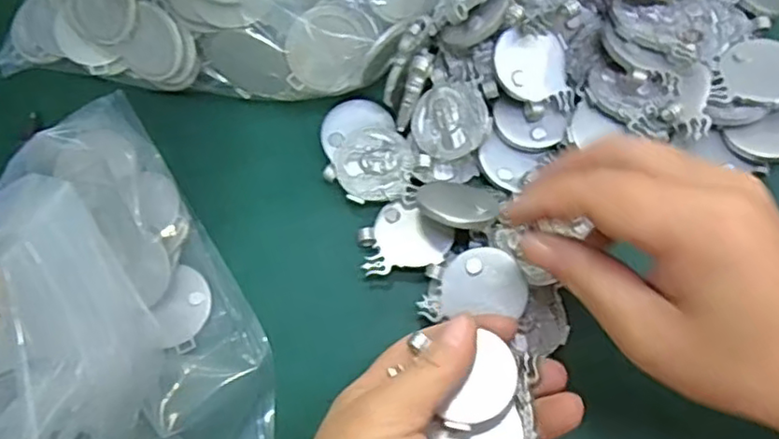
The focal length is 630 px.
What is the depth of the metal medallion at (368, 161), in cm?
31.9
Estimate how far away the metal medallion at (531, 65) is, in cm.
31.5
